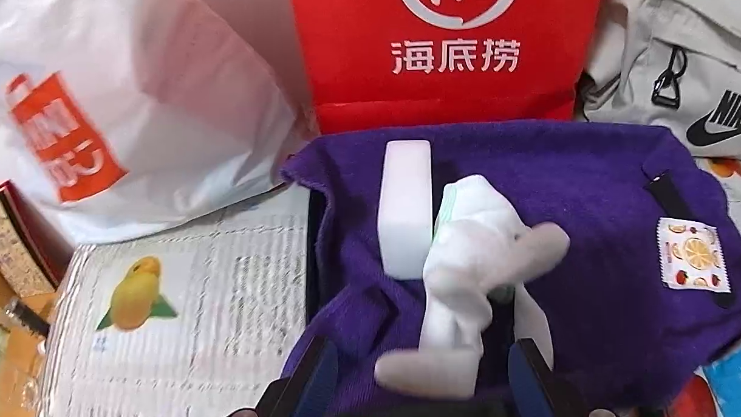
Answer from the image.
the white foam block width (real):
3 cm
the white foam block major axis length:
9 cm
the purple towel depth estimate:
21 cm
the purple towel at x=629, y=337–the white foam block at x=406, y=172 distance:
18 cm
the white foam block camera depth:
22 cm
